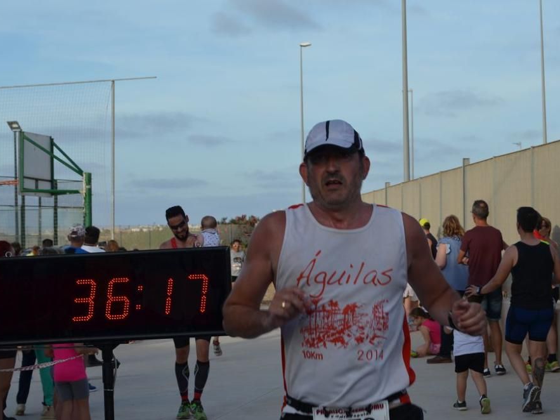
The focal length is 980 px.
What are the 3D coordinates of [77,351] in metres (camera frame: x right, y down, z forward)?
(-1.59, 1.11, 7.70)

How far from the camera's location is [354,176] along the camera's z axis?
389cm

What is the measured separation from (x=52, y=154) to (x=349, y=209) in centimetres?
2417

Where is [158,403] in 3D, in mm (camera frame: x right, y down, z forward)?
(-1326, 2111, 10697)

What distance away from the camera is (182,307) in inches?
253

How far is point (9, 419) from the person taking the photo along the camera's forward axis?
9.87 meters

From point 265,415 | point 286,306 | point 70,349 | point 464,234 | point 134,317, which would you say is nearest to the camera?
point 286,306

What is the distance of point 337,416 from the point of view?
3751 millimetres

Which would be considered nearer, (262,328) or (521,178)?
(262,328)

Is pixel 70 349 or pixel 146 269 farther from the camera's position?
pixel 70 349

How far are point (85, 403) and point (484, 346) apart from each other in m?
4.00

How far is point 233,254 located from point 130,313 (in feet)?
46.2

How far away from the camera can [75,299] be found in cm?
644

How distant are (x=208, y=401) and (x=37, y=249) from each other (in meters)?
11.0

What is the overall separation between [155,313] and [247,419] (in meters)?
3.46

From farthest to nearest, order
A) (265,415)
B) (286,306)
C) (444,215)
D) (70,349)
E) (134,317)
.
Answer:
(444,215)
(265,415)
(70,349)
(134,317)
(286,306)

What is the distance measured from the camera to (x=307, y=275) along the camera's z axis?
3765mm

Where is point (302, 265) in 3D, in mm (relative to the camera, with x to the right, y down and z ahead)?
(87, 213, 3767)

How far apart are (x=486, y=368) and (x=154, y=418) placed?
4.41 metres

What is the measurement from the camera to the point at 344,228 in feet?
12.6

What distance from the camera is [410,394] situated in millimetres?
10750

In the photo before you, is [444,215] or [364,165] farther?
[444,215]

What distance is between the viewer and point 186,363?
31.7 feet
